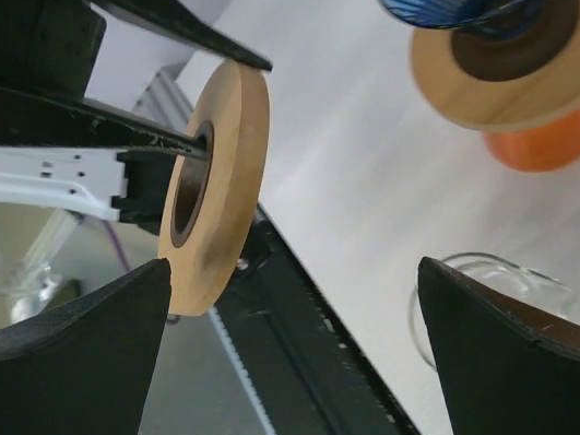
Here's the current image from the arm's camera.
- lateral correction for the disc seen at (212, 194): Left
- axial distance tip to the disc seen at (212, 194): 1.2 inches
